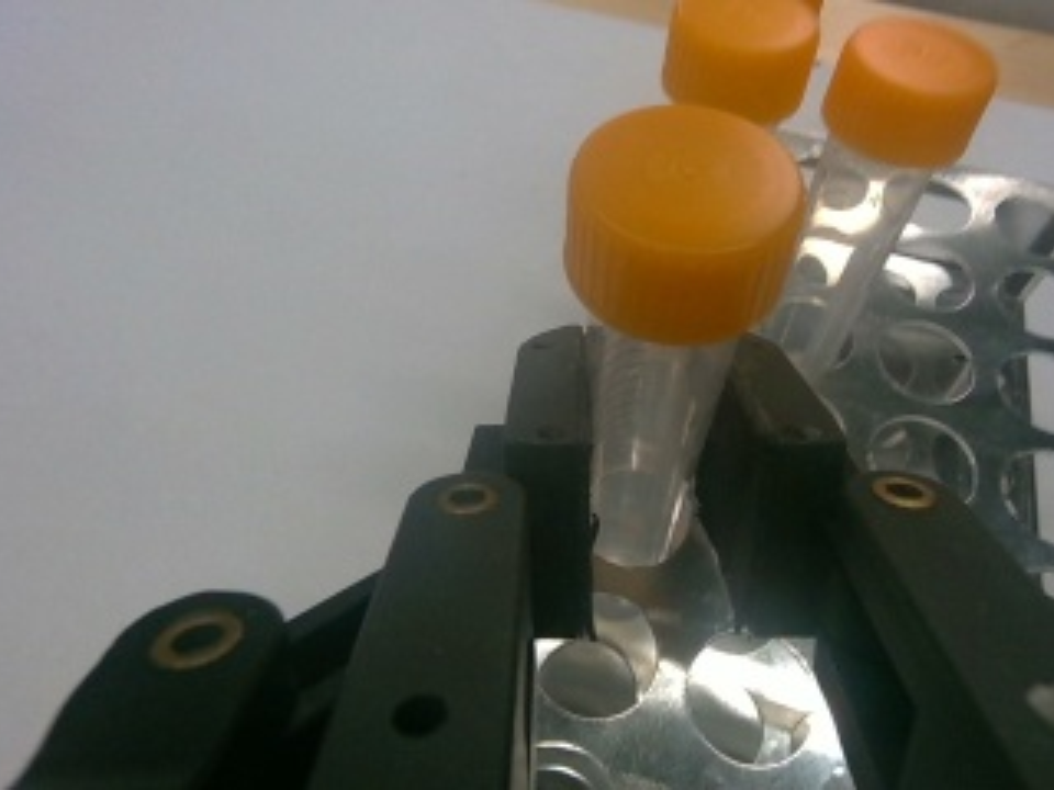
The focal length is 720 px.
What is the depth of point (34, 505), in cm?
19.1
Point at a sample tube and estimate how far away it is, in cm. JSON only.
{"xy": [686, 202], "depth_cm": 5.1}
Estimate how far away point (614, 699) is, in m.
0.103
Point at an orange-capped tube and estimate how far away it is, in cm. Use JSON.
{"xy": [739, 41], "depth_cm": 9.5}
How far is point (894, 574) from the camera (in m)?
0.062
